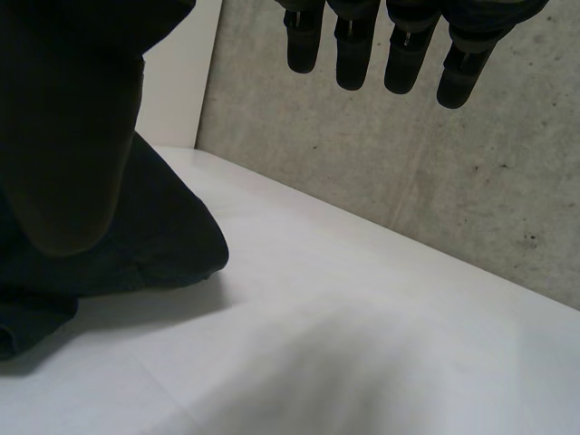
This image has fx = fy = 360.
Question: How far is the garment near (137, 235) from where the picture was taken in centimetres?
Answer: About 21.8 cm.

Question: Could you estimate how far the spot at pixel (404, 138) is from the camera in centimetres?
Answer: About 64.5 cm.

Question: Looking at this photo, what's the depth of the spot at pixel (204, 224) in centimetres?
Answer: About 25.9 cm.

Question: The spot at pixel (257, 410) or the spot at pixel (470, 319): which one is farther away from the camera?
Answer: The spot at pixel (470, 319).

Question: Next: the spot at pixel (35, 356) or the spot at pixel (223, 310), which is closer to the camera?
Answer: The spot at pixel (35, 356).

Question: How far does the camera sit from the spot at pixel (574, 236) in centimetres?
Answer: About 51.4 cm.

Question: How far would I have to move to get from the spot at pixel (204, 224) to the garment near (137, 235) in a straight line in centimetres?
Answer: About 5.2 cm.

